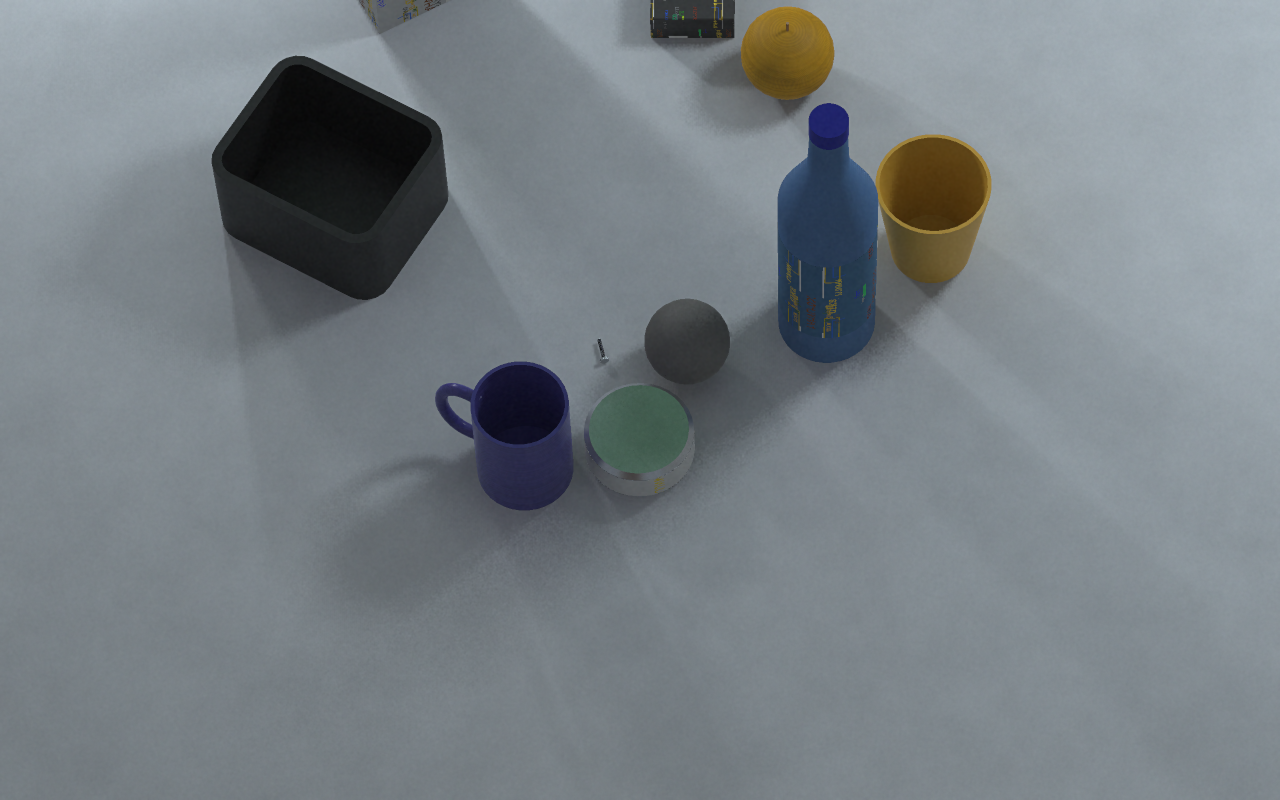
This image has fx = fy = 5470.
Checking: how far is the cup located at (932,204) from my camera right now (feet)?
14.1

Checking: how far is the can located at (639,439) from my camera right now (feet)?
13.8

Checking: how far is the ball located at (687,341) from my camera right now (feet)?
13.8

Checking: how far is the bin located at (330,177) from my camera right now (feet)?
14.3

